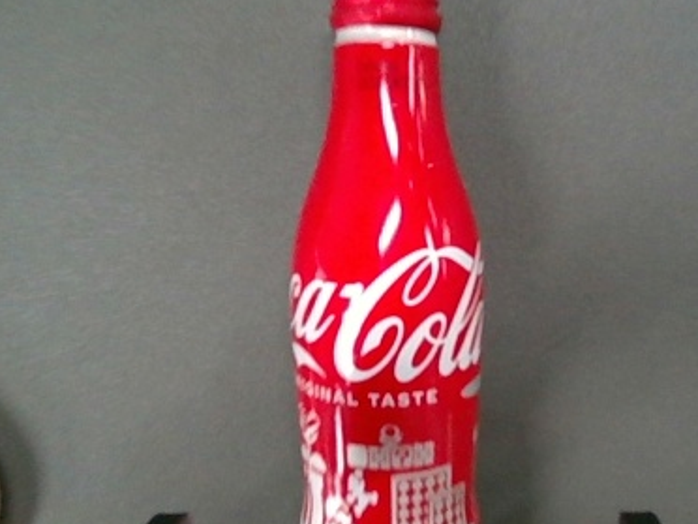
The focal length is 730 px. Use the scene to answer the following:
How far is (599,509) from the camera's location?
22.7 centimetres

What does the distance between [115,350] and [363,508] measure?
0.101 metres

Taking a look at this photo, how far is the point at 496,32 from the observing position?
21.0cm

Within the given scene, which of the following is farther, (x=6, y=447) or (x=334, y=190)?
(x=6, y=447)

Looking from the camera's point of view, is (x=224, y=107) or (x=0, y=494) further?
(x=0, y=494)

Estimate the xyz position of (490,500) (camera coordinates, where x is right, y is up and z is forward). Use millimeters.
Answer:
(47, -78, 231)

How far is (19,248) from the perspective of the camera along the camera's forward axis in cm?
23.8

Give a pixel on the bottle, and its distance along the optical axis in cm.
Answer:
(387, 335), 17.4 cm

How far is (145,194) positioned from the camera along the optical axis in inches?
9.07

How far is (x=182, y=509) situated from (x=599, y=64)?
19.4 centimetres

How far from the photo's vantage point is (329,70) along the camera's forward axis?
218mm

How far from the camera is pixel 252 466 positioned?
0.240 m

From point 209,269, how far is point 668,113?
148mm

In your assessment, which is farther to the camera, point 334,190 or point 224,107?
point 224,107

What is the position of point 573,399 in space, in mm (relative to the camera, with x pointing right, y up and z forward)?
(72, -44, 223)

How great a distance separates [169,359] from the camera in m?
0.238

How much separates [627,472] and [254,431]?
0.400 ft

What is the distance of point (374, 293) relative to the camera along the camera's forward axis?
174 millimetres
